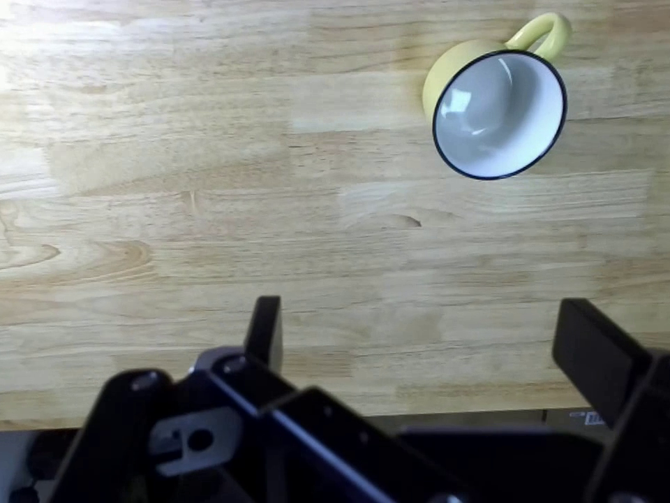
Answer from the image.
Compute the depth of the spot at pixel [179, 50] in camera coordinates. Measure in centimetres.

42.8 centimetres

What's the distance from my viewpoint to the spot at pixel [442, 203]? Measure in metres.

0.505 metres

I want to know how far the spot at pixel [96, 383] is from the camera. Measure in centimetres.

61.9 centimetres

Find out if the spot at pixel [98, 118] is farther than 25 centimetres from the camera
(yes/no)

Yes

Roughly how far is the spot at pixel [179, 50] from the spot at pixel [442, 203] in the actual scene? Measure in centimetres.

27.6 centimetres

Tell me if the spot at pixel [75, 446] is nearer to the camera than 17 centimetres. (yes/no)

Yes

